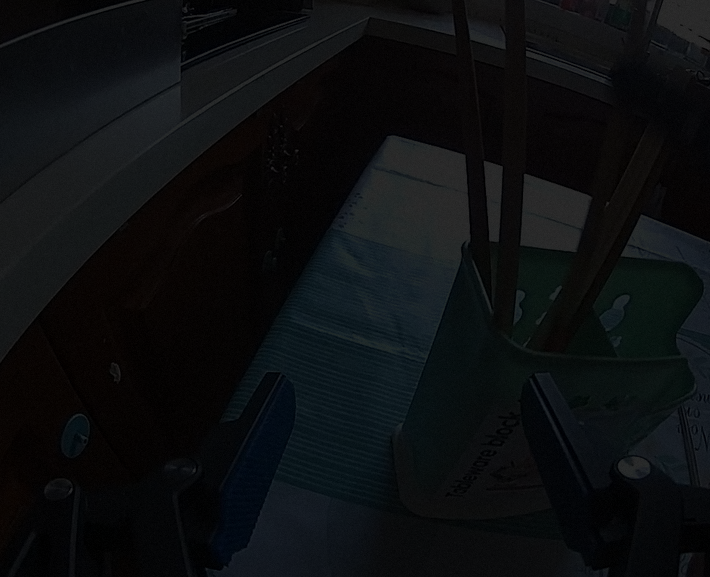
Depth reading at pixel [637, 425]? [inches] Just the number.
6.5

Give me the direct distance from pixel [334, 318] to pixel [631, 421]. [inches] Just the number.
8.2

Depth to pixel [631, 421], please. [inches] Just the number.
6.2

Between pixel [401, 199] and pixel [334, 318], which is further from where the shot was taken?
pixel [401, 199]

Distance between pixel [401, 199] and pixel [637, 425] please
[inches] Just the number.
13.1

